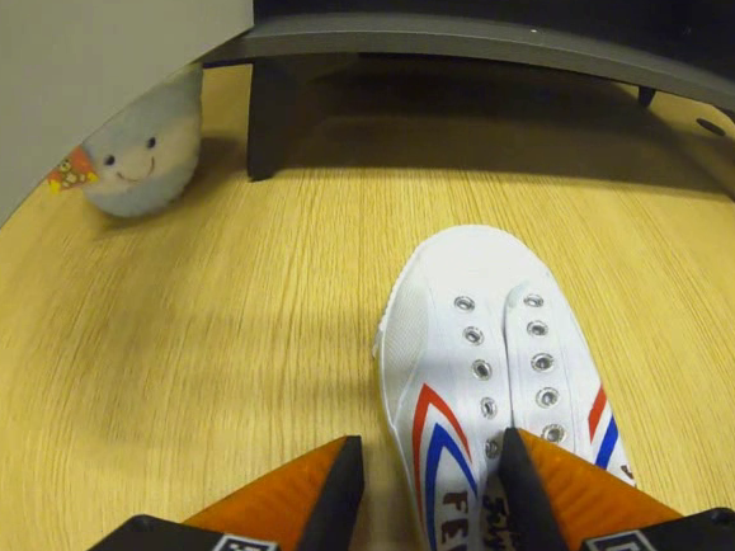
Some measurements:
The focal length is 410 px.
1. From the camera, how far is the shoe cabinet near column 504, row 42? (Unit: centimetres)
20 cm.
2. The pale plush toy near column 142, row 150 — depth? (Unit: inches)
10 in.
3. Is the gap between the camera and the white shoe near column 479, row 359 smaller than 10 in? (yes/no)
Yes.
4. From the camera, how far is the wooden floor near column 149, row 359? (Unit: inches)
8 in.
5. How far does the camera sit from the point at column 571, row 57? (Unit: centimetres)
20 cm.
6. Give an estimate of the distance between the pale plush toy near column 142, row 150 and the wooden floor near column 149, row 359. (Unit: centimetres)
16 cm.
